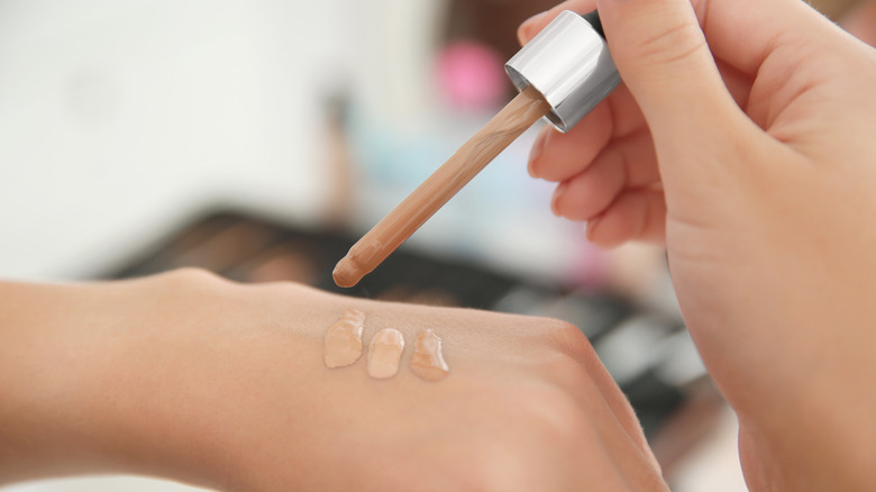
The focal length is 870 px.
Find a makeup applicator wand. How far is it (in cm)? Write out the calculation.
Location: (544, 91)
Opposite edges: (335, 282), (602, 33)
Span in the image = √((602 - 335)² + (282 - 33)²) = 365 px
True span ≈ 7.2 cm
Distance = focal length · true span / span in the image = 870 · 7.2 / 365 = 17.2 cm
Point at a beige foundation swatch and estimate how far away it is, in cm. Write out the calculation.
Location: (345, 339)
Opposite edges: (332, 367), (356, 309)
Span in the image = √((356 - 332)² + (367 - 309)²) = 63 px
True span ≈ 1.3 cm
Distance = focal length · true span / span in the image = 870 · 1.3 / 63 = 18.0 cm
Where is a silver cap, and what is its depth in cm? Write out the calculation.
Location: (566, 69)
Opposite edges: (551, 21), (582, 117)
Span in the image = √((582 - 551)² + (117 - 21)²) = 101 px
True span ≈ 2.0 cm
Distance = focal length · true span / span in the image = 870 · 2.0 / 101 = 17.2 cm
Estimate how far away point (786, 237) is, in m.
0.156
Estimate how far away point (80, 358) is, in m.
0.187
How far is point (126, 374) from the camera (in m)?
0.183
